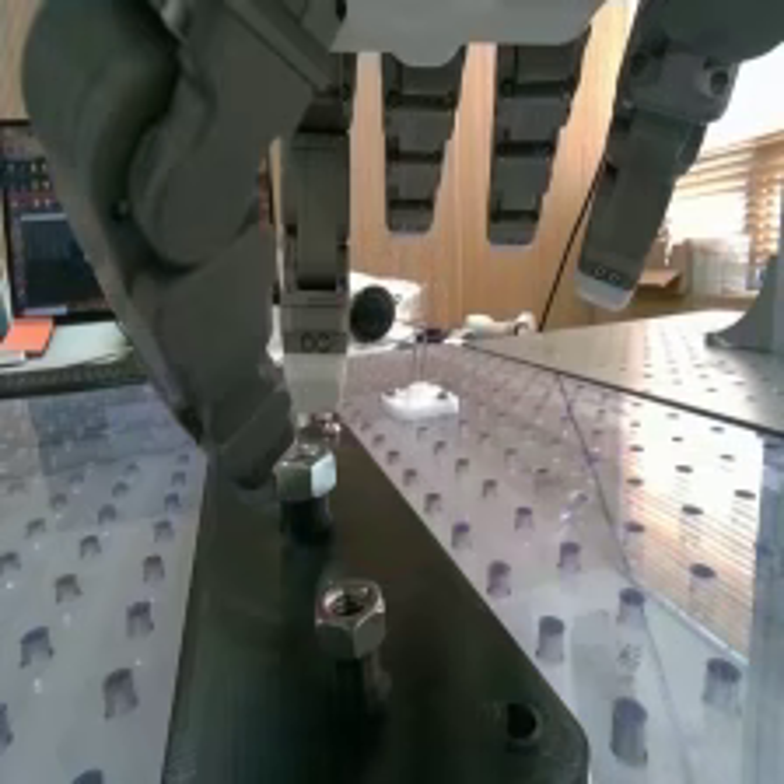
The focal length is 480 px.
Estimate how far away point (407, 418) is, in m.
0.283
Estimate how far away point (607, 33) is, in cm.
317.0
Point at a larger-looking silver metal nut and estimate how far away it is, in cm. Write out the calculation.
Pixel: (351, 614)
Edges: (316, 621), (383, 621)
Apparent size = 383 - 316 = 67 px
Physical size: about 1.2 cm
Distance from the camera = focal length * physical size / apparent size = 480 * 1.2 / 67 = 8.6 cm
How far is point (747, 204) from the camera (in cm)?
251.3
